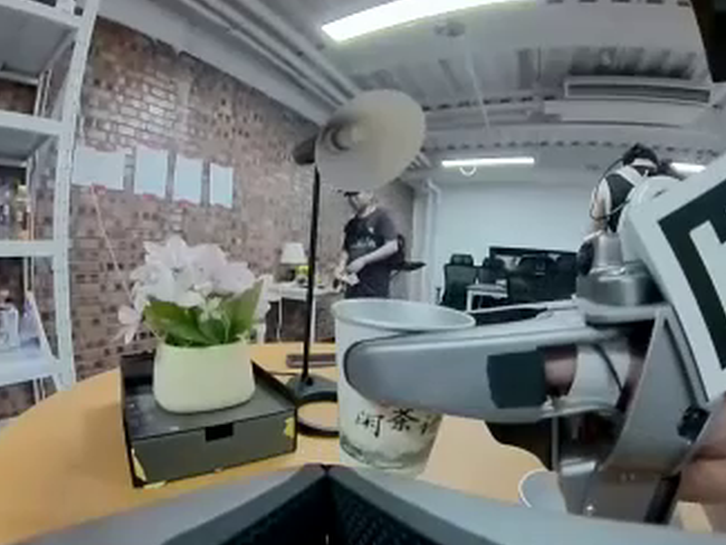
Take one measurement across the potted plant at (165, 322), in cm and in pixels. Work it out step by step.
Real size ~ 15.9 cm
Opposite edges: (118, 315), (249, 335)
Size in pixels = sqrt((249 - 118)**2 + (335 - 315)**2) = 133 px
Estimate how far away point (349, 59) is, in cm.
250.8
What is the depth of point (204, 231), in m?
2.199
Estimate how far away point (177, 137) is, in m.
1.916
